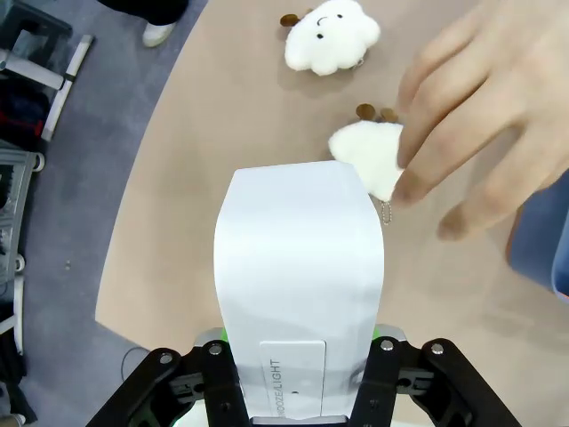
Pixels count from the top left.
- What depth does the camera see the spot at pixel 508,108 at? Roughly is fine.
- It's about 10 cm away.
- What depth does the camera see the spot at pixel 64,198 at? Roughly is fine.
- It's about 118 cm away.
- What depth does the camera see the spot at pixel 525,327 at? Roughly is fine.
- It's about 33 cm away.
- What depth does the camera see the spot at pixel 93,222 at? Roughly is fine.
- It's about 119 cm away.
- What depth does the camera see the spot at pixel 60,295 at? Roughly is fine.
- It's about 125 cm away.
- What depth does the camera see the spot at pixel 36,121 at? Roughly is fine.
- It's about 112 cm away.
